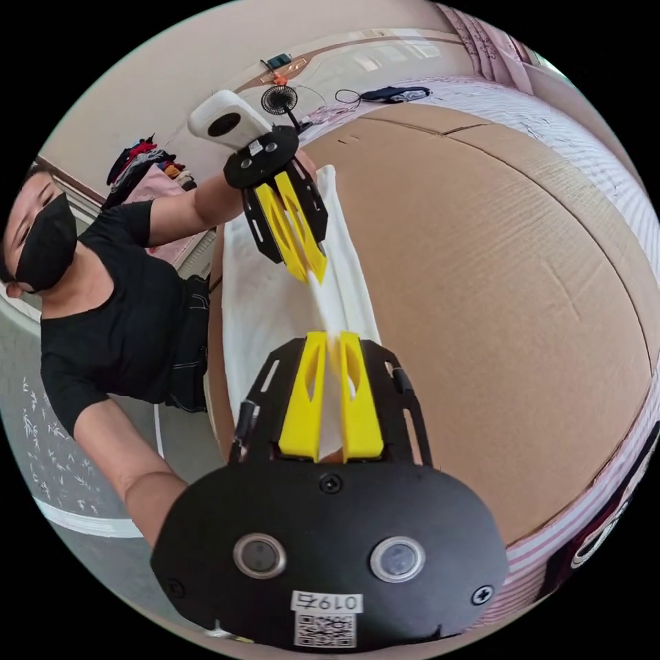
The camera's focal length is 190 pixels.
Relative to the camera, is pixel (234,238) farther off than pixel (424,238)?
yes
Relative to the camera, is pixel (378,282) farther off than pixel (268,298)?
no
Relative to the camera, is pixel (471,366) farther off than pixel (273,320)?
no
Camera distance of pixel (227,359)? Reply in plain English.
Close to 43.1 cm.
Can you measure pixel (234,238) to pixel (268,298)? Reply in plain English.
I'd say 41.5 cm.
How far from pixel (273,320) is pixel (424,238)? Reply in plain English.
Around 34.1 cm, point to point.
